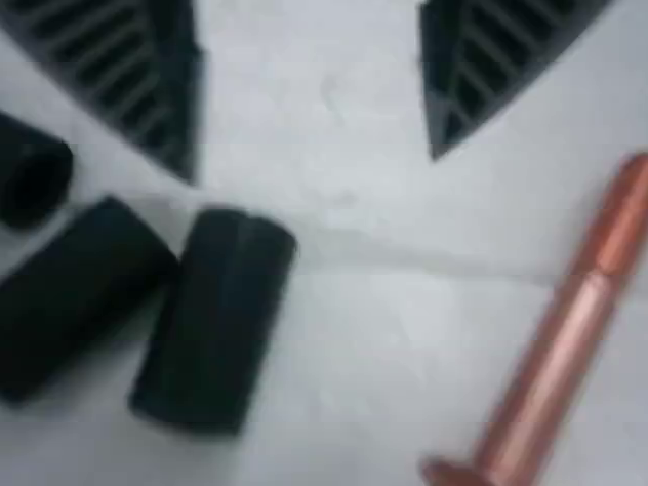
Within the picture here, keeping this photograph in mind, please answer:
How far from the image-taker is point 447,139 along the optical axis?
86 mm

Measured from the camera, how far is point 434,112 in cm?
8.6

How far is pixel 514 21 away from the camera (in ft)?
0.208

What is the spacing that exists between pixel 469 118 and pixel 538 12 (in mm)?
20

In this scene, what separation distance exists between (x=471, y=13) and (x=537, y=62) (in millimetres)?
12

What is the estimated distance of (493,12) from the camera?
0.212 ft

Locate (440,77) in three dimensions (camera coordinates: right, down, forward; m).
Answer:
(0.020, -0.028, 0.079)

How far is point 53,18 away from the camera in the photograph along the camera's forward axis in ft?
0.200

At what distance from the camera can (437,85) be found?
0.081m

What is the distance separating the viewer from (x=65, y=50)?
6.4 centimetres

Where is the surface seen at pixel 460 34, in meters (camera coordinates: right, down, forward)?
(0.020, -0.031, 0.069)

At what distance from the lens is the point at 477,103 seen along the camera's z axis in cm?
7.6

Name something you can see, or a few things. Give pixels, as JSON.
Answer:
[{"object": "loose bolt", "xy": [565, 346]}]
